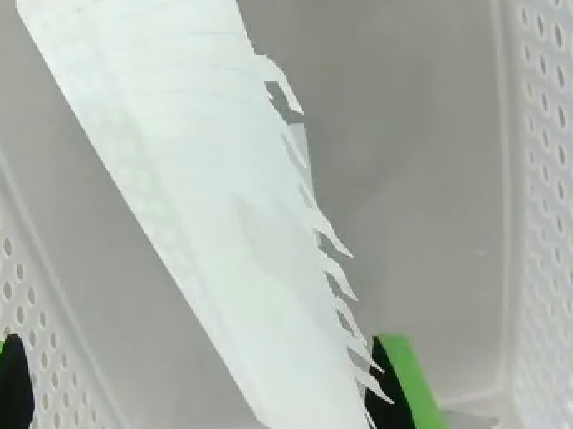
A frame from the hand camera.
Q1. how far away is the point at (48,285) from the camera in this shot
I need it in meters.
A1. The camera is 0.232 m from the point at (48,285).

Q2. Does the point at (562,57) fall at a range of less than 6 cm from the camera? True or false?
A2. false

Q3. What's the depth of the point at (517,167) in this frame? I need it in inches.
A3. 8.2 in, roughly.

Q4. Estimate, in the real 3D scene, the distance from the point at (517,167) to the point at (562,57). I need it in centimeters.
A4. About 6.2 cm apart.

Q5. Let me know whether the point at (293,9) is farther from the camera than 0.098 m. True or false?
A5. true

